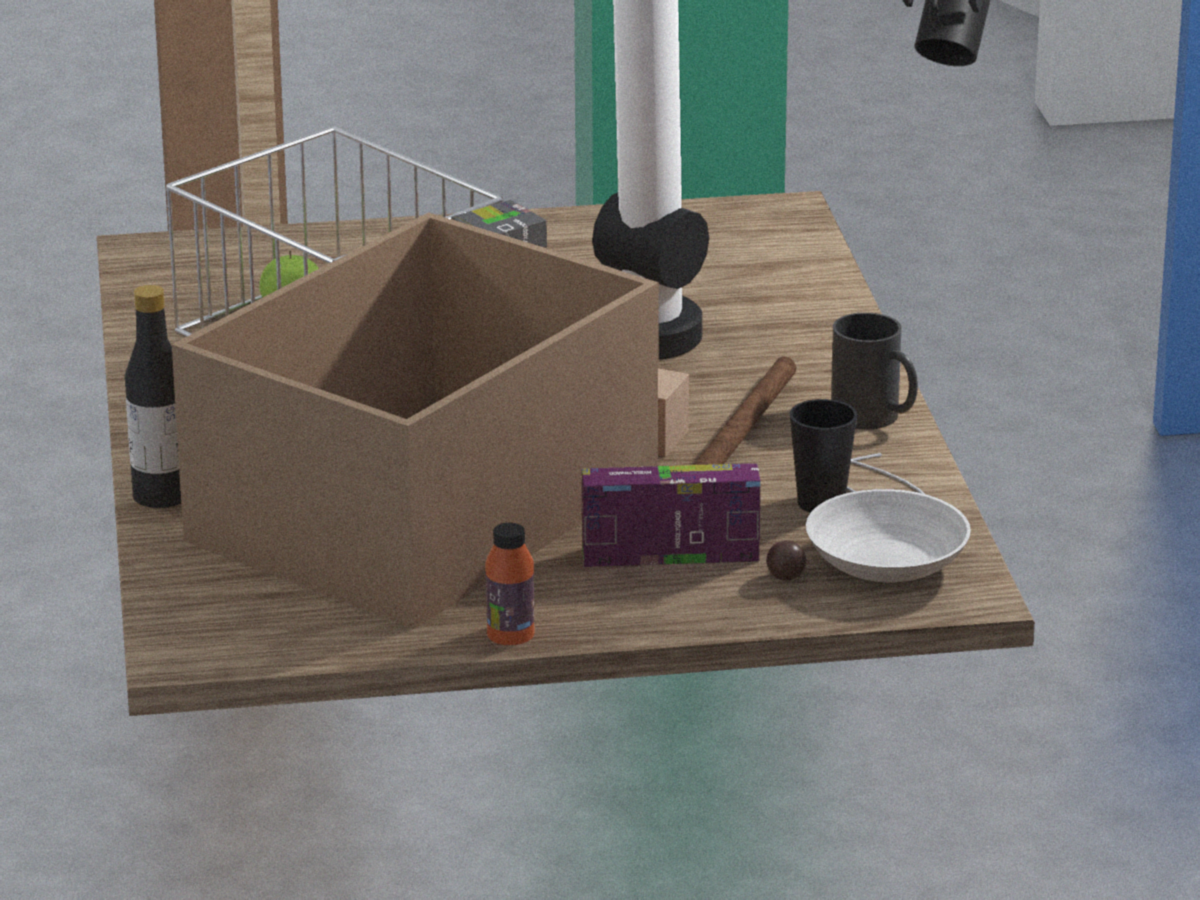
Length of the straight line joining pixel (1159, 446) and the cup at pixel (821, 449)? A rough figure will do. 7 feet
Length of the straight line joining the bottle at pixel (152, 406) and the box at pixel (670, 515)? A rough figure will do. 2 feet
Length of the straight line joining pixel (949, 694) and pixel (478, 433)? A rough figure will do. 5 feet
